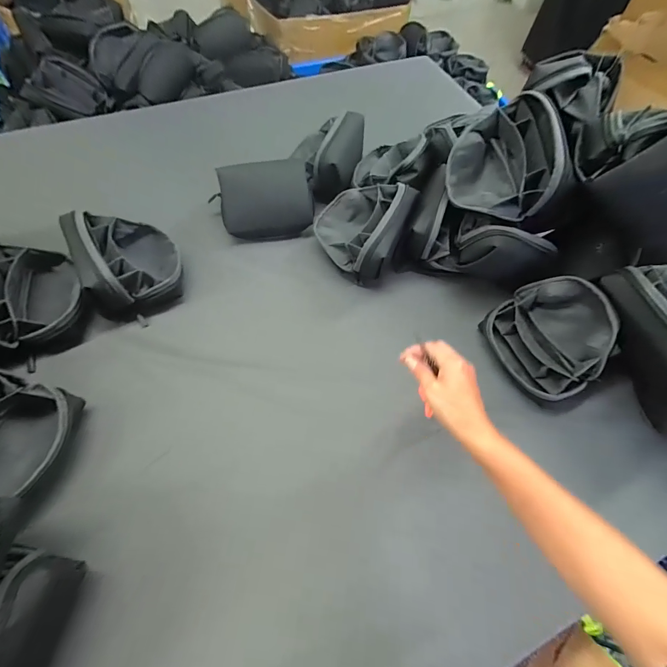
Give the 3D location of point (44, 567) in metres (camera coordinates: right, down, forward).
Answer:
(-0.287, 0.233, 0.341)

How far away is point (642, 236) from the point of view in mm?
515

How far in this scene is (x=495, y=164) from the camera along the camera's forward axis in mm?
565

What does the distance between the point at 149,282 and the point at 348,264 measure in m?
0.325

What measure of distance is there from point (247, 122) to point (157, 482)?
33.54 inches

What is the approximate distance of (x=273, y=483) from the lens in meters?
0.499

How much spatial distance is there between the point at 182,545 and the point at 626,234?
2.536 ft

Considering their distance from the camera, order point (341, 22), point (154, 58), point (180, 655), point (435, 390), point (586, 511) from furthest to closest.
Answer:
point (341, 22)
point (154, 58)
point (180, 655)
point (435, 390)
point (586, 511)

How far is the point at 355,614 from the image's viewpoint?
17.17 inches

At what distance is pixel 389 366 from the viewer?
0.550 meters

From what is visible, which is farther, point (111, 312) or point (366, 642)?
point (111, 312)

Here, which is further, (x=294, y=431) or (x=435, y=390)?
(x=294, y=431)

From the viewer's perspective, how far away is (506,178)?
1.782 feet

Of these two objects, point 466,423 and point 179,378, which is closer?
point 466,423

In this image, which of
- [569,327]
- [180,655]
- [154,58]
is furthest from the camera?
[154,58]

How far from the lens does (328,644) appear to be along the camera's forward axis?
42.1 centimetres

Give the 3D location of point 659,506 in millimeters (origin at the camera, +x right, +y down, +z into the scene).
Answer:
(461, 245, 487)

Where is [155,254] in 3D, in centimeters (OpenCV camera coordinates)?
(-31.9, -14.2, 61.5)

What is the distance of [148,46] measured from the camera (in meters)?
0.883

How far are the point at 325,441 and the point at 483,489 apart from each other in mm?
224

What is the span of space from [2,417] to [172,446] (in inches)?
8.69

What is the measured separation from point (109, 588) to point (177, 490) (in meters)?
0.124

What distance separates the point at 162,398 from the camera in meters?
0.510
